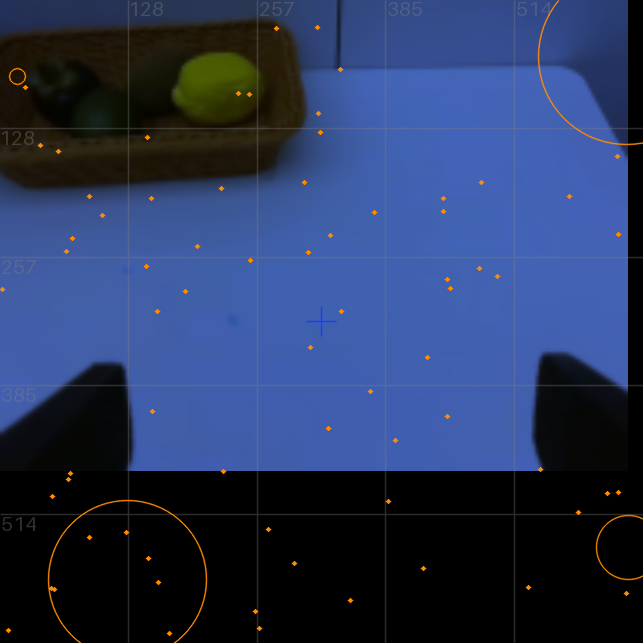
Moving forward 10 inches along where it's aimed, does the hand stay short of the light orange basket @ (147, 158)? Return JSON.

{"estimate": true}

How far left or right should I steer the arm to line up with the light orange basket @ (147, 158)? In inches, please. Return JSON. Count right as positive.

{"right_in": -5.6}

